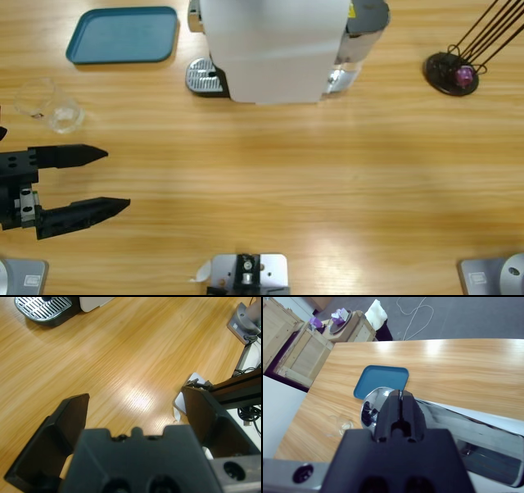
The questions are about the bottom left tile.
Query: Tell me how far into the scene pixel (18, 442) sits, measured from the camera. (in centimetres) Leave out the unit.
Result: 18.5
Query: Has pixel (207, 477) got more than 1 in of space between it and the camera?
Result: Yes
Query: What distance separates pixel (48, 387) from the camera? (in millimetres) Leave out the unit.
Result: 213
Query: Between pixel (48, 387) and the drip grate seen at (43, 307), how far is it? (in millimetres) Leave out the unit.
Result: 145
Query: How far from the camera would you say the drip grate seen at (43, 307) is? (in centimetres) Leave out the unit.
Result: 21.2
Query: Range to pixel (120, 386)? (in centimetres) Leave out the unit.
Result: 25.2
